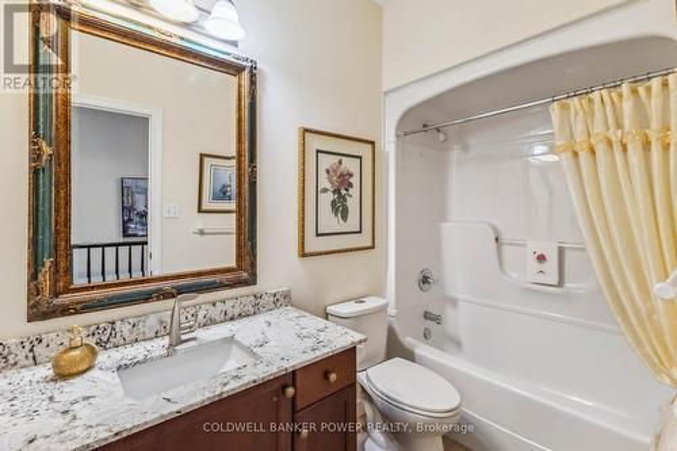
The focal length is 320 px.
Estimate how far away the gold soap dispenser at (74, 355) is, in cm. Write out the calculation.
Edge pixels: (82, 330), (53, 374)
Actual size ≈ 15.6 cm
Apparent size = √((82 − 53)² + (374 − 330)²) = 53 px
Depth = focal length × actual size ÷ apparent size = 320 × 15.6 ÷ 53 = 94.2 cm
